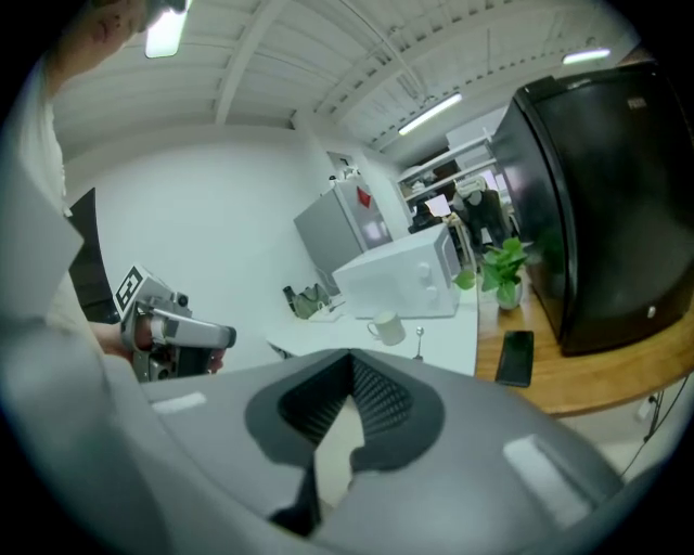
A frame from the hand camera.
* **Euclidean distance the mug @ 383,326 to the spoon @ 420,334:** 120 mm
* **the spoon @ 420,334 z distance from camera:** 466 mm
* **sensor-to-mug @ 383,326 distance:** 476 mm
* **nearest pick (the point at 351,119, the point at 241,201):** The point at 241,201
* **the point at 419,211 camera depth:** 2209 mm
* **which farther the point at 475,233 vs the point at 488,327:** The point at 475,233
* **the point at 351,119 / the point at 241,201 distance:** 2463 mm
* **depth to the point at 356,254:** 1139 mm
